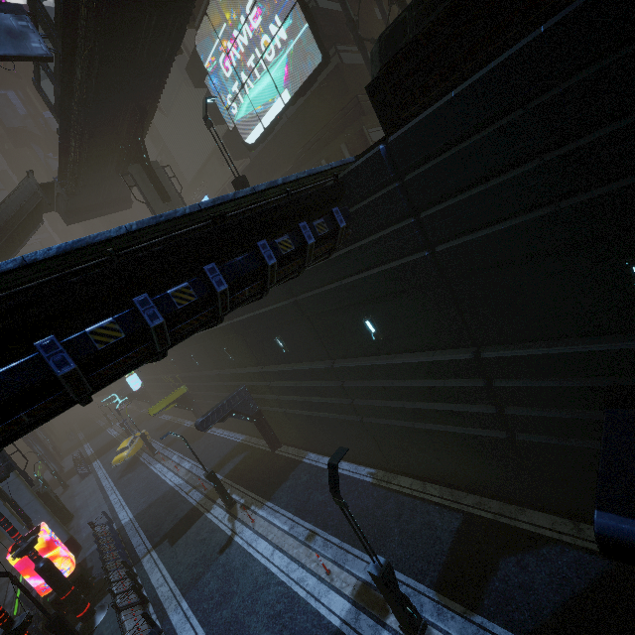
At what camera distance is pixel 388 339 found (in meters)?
10.8

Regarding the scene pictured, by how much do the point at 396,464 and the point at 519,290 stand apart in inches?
391

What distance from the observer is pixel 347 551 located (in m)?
12.0

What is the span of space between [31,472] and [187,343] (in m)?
58.8

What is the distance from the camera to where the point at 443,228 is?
24.9 feet

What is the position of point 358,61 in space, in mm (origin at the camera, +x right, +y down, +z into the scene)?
(2573, -16030, 19844)

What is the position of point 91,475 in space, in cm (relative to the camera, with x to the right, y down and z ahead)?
(-2482, 1740, 3491)

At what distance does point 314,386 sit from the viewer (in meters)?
14.9

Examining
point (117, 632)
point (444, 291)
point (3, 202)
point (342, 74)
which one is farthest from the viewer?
point (3, 202)

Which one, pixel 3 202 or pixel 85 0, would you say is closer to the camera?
pixel 85 0

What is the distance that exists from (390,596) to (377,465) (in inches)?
279

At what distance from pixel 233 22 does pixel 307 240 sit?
21468mm

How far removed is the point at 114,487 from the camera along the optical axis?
28703 millimetres

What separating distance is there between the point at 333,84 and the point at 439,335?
16.7 meters

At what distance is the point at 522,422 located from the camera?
8797mm

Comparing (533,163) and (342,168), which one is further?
(342,168)

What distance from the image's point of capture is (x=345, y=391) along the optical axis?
1366 cm

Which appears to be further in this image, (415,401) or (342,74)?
(342,74)

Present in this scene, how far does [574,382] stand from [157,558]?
821 inches

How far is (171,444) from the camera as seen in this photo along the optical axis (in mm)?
31812

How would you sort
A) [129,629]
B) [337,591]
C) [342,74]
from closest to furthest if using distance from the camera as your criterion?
[337,591]
[129,629]
[342,74]

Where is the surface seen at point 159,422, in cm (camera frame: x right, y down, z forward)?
(-2059, 1362, 4131)

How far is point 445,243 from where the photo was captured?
7.81 meters
